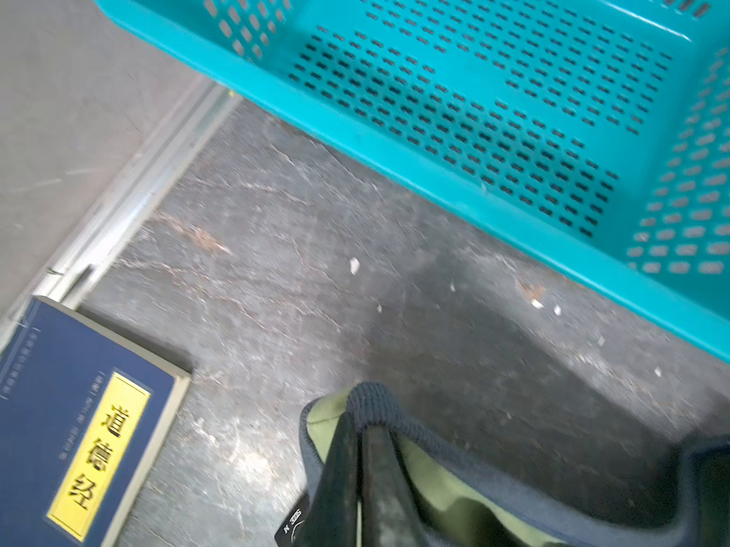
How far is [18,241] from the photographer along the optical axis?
245mm

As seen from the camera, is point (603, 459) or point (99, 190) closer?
point (603, 459)

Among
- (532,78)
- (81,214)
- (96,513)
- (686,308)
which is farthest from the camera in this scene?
(81,214)

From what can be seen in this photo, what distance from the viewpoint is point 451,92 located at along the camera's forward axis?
0.761 ft

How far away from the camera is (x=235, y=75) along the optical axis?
126 mm

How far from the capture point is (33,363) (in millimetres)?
211

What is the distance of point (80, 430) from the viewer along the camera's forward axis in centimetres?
20.4

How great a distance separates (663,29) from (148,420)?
0.456 meters

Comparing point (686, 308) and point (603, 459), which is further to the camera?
point (603, 459)

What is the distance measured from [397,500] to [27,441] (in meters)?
0.279

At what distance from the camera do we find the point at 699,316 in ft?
0.362

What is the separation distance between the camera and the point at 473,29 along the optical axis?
0.239 m

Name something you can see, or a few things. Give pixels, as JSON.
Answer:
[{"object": "grey ribbed strap", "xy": [375, 403]}]

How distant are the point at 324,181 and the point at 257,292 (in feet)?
0.306

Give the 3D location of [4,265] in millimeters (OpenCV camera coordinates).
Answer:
(-295, -7, 246)

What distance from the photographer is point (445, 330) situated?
21.8cm

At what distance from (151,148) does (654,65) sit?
42.5 cm

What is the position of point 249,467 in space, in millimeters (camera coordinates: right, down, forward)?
(-79, 124, 212)
